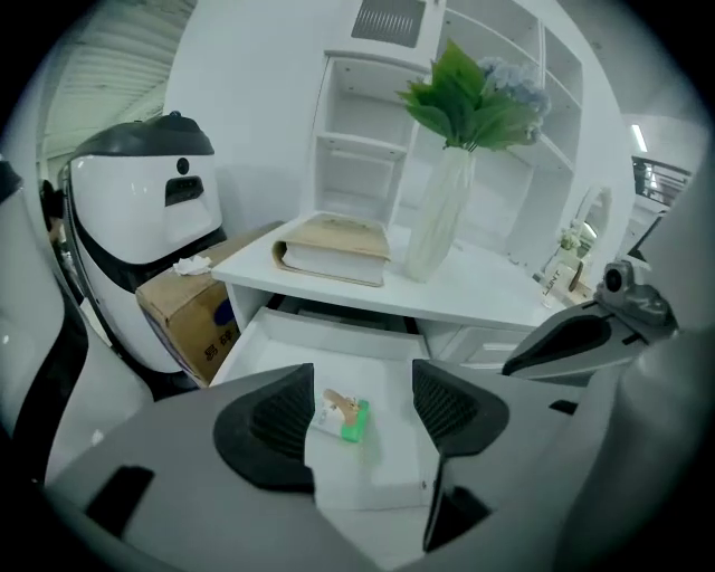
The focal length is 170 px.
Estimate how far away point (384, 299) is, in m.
0.216
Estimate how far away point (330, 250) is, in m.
0.215
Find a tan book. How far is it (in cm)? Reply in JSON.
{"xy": [336, 247], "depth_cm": 21.3}
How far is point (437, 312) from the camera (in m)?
0.215
